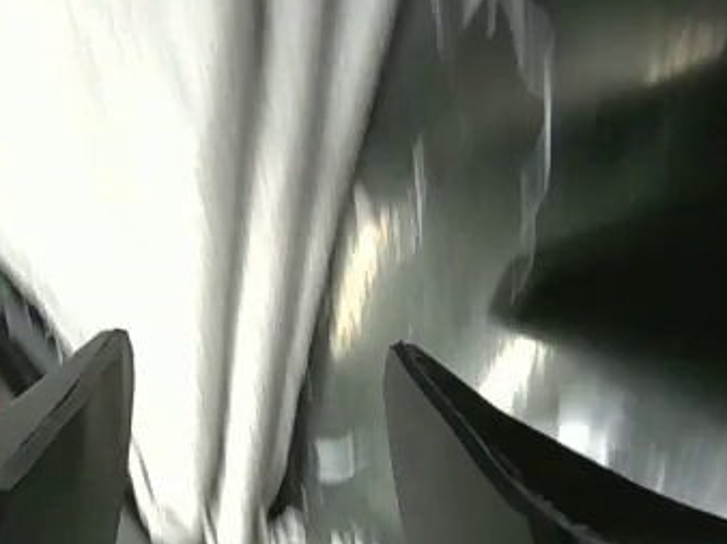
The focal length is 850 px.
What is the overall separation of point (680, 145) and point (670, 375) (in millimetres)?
36

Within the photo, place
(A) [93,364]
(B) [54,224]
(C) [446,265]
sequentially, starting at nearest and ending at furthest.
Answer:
(A) [93,364] → (C) [446,265] → (B) [54,224]

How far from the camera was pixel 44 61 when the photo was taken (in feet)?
0.791

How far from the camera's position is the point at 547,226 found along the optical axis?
0.136 m

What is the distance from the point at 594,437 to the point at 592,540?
0.282 feet

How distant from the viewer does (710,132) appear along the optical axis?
0.111 m

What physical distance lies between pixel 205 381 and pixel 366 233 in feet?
0.222

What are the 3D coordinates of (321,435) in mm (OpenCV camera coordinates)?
(-11, 41, 212)

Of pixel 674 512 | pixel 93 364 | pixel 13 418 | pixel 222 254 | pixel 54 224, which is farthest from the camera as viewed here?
pixel 54 224

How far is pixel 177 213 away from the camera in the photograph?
0.207 metres

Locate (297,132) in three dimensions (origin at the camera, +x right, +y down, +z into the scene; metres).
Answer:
(-0.013, -0.027, 0.163)

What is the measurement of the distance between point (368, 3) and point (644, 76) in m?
0.046

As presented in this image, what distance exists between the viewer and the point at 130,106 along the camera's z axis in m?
0.209

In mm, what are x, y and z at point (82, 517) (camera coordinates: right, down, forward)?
(-36, 31, 105)

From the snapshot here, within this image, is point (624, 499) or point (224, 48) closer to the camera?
point (624, 499)

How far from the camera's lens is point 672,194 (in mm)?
119

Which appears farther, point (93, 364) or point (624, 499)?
point (93, 364)

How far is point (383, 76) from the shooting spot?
14.8cm

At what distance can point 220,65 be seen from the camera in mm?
163

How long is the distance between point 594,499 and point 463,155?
0.074 m

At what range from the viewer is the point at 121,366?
13.0 centimetres

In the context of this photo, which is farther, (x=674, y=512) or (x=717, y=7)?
(x=717, y=7)

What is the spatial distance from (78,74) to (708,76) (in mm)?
172
